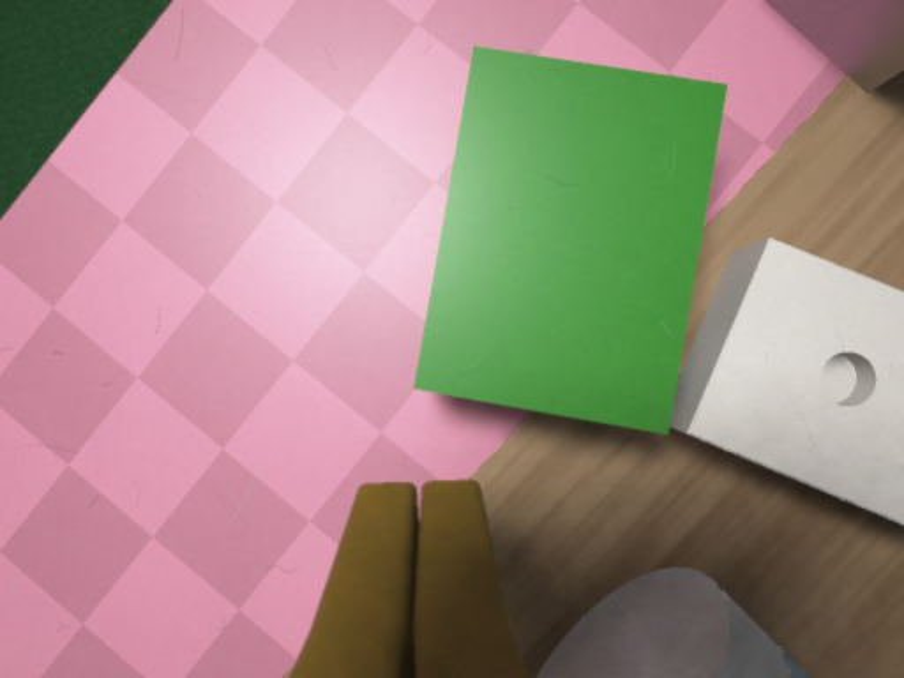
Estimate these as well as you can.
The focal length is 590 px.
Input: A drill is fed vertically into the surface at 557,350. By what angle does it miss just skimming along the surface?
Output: 90°
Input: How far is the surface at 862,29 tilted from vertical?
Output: 0°
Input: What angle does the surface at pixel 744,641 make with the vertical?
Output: 29°
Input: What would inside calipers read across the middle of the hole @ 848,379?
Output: 11mm
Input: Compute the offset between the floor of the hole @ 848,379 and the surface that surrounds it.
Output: 6mm
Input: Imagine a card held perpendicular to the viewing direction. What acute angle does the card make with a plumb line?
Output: 87°
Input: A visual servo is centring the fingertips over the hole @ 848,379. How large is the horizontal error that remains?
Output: 89mm
